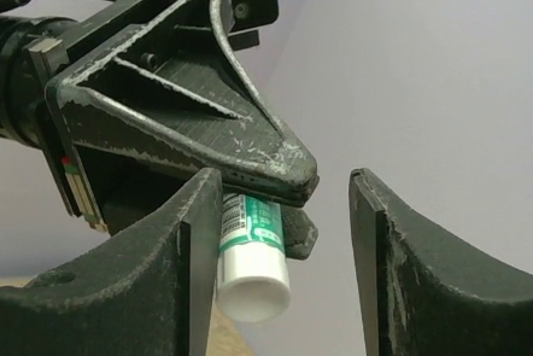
How far is the fingertip position from the green-and-white glue stick at 253,254 in inches? -> About 0.7 inches.
